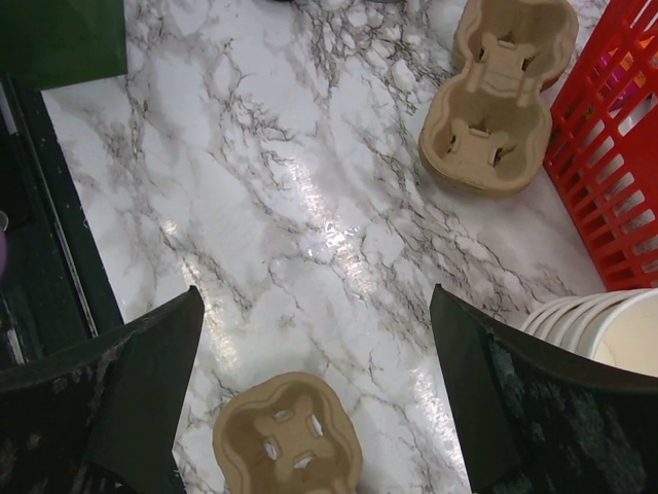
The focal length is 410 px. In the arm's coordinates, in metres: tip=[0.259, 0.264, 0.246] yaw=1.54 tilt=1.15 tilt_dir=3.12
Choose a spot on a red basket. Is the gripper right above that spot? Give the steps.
Red basket: at (601, 164)
Spot straight below the gripper: (335, 340)
Offset right in the image ≈ 0.210 m
Offset up in the image ≈ 0.124 m
Image right, in the arm's axes = (cos(yaw), sin(yaw)) = (cos(1.54), sin(1.54)) = (0.031, 1.000)
Image up, in the arm's axes = (-sin(yaw), cos(yaw)) = (-1.000, 0.031)
Move = offset right × image right + offset up × image up = 0.210 × (0.031, 1.000) + 0.124 × (-1.000, 0.031) = (-0.117, 0.214) m
New position = tip + move = (0.259, 0.264) + (-0.117, 0.214) = (0.142, 0.478) m
Distance to move = √((-0.117)² + 0.214²) = 0.244 m
Lined up (within 0.02 m)? 0.244 ≥ 0.02, so no
